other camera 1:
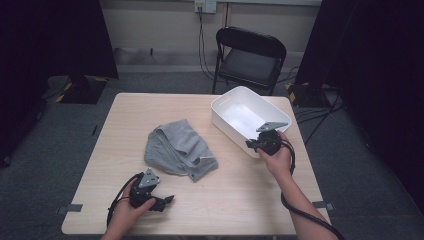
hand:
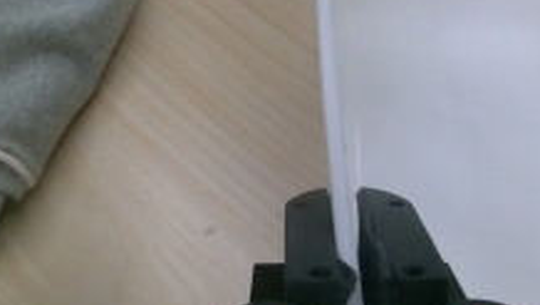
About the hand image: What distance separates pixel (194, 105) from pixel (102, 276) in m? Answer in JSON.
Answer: {"answer_m": 0.077}
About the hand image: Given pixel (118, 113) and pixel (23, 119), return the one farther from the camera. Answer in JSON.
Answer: {"answer": "pixel (118, 113)"}
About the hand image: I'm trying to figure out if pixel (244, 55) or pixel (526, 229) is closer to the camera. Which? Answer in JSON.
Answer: {"answer": "pixel (526, 229)"}
